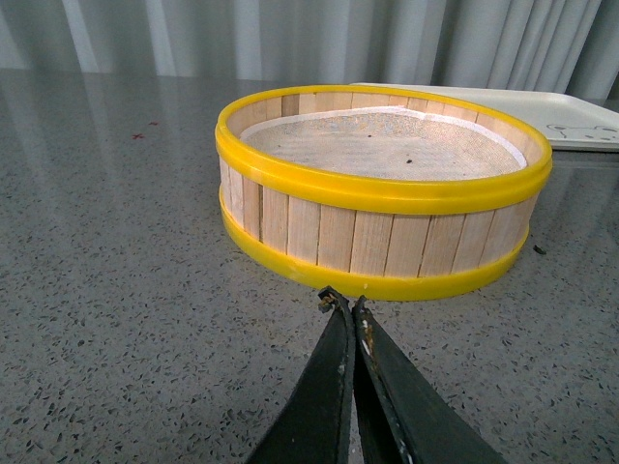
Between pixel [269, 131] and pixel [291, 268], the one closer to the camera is pixel [291, 268].
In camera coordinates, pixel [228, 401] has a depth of 15.0cm.
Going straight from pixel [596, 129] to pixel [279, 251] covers 54.7cm.
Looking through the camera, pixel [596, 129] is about 53.0cm away.
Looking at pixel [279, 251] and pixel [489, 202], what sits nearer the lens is pixel [489, 202].
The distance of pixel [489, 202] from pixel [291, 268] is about 10.5cm.
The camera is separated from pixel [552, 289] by 22.0cm.
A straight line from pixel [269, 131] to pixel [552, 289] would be 23.1cm long.
